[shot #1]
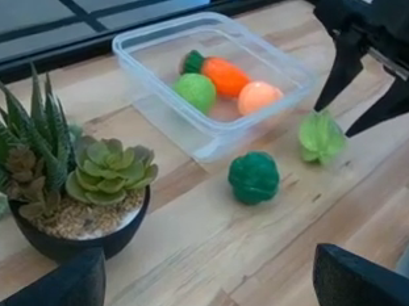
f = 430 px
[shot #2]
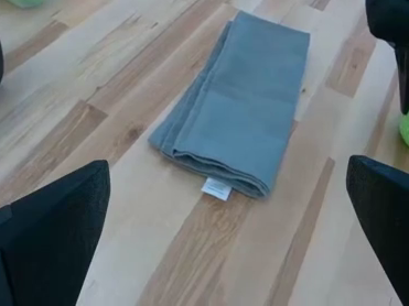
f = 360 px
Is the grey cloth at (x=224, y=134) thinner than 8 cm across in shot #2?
No
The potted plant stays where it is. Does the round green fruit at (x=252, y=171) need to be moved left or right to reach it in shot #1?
Left
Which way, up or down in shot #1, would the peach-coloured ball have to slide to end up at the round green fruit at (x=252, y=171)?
Down
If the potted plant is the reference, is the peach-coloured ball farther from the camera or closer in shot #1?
Farther
